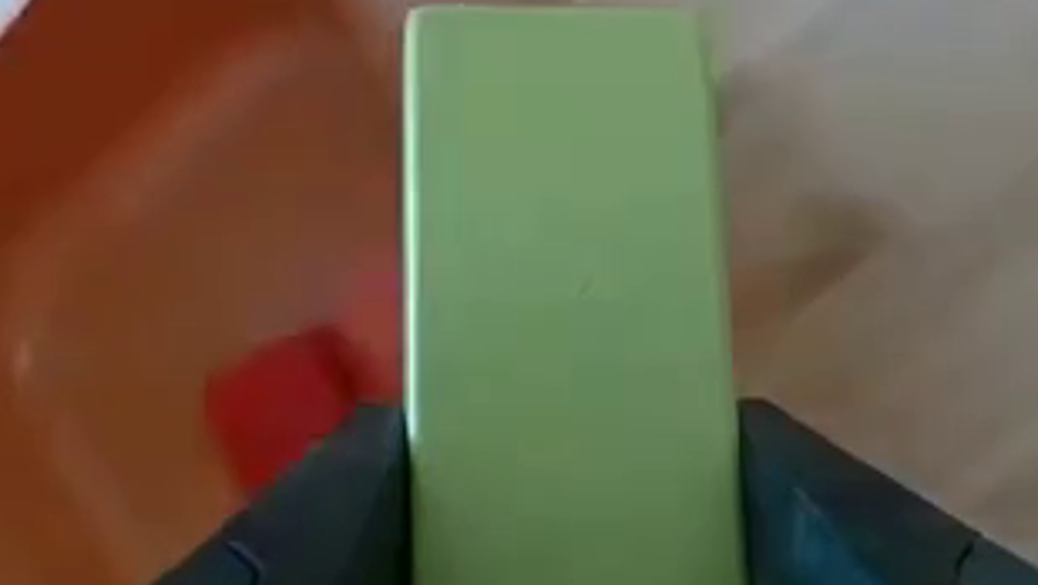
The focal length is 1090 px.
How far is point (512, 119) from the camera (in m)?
0.10
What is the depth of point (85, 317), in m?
0.25
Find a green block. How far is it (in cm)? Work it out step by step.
Pixel: (579, 549)
Endpoints: (406, 339), (726, 334)
Span in pixels = √((726 - 406)² + (339 - 334)²) = 320 px
Real span ≈ 2.9 cm
Distance from the camera = focal length × real span / span in pixels = 1090 × 2.9 / 320 = 9.9 cm
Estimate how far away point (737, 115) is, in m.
0.20
